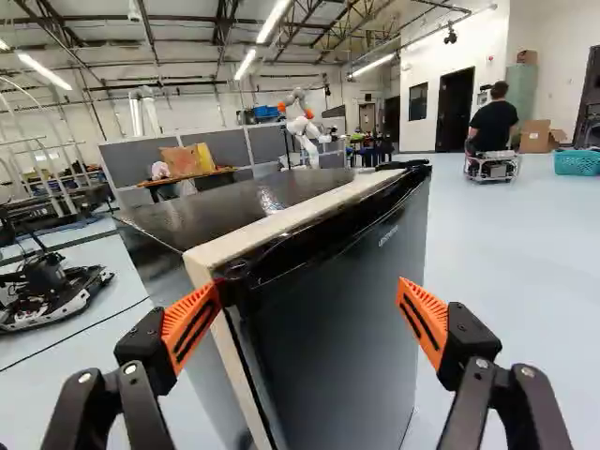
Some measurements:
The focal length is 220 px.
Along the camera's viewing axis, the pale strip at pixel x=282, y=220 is 0.23 meters out.
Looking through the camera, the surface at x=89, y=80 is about 4.68 meters away.
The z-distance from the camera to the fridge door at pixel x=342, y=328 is 0.24 meters.
